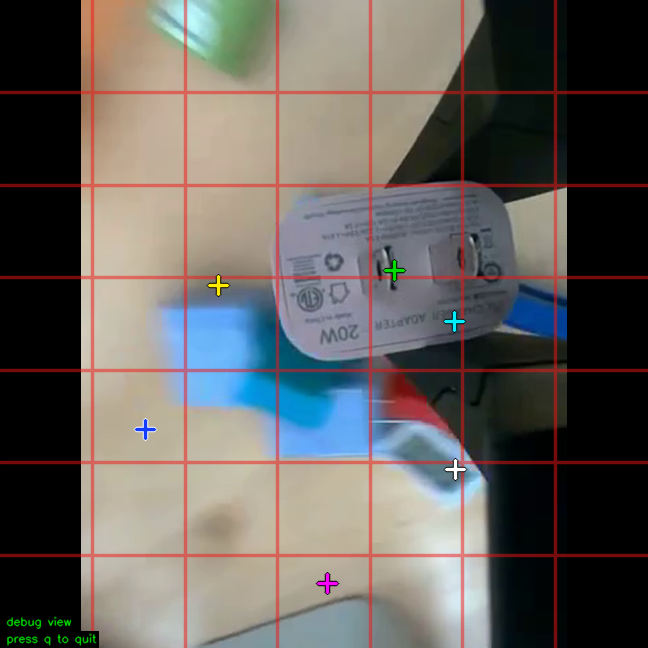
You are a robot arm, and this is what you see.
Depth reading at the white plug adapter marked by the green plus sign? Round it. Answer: Looks like 7 cm.
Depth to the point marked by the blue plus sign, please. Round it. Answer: Maybe 27 cm.
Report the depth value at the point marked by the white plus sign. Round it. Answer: Roughly 24 cm.
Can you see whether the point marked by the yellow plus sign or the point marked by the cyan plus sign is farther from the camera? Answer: the point marked by the yellow plus sign
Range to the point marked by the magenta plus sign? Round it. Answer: Somewhere near 32 cm.
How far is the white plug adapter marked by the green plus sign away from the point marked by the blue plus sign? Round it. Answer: Just about 24 cm.
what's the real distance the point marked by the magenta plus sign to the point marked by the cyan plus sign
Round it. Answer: About 30 cm.
